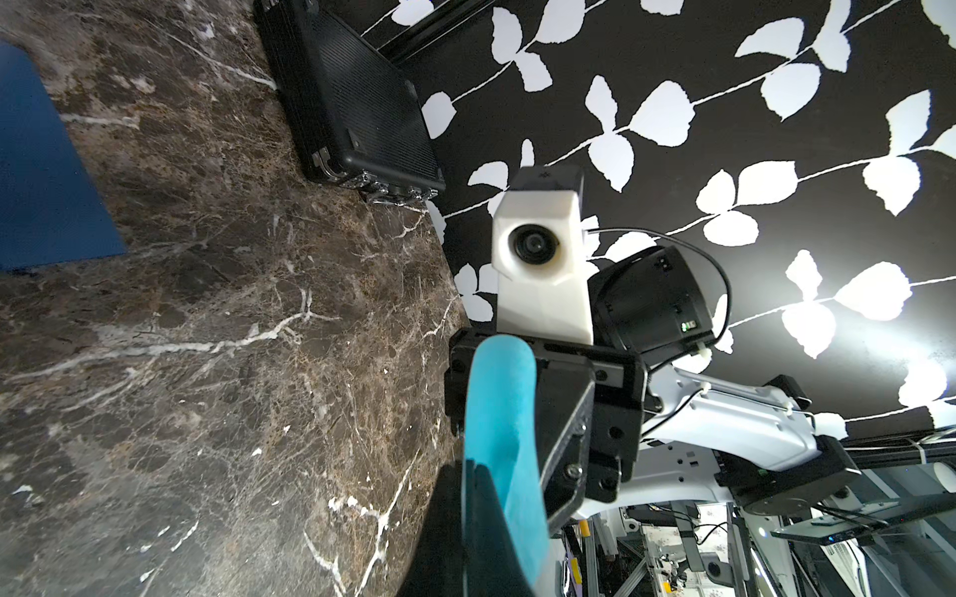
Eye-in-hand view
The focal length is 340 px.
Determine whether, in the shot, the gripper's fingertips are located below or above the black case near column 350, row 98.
Below
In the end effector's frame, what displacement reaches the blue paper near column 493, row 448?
Right 6 mm, up 10 mm, forward 1 mm
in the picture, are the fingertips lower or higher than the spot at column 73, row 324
Lower
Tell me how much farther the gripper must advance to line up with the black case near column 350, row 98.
About 398 mm
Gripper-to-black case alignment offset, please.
Left 144 mm, up 99 mm
